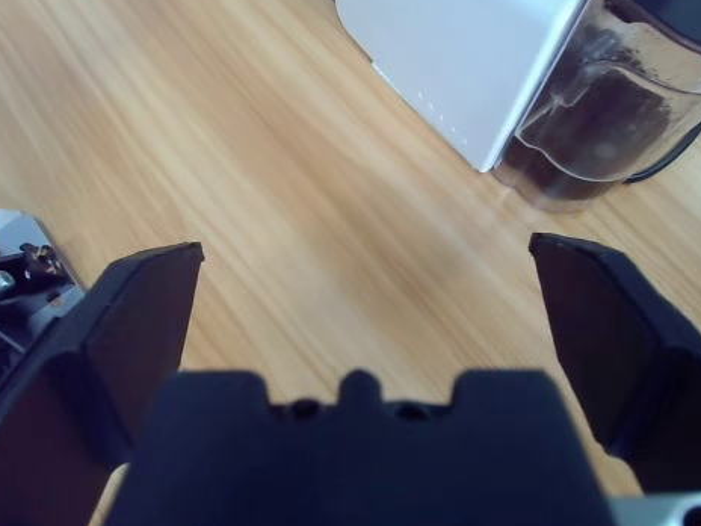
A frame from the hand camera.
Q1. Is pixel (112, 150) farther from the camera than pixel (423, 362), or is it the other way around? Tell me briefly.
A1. That would be pixel (112, 150).

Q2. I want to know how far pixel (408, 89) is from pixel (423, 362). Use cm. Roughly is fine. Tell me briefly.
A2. About 20 centimeters, straight-line.

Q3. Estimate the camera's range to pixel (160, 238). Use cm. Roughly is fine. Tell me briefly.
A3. About 33 centimeters from the camera.

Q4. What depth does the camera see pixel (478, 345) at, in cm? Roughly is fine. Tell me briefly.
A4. I'd estimate 30 centimeters.

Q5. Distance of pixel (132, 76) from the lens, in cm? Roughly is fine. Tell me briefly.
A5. About 37 centimeters from the camera.

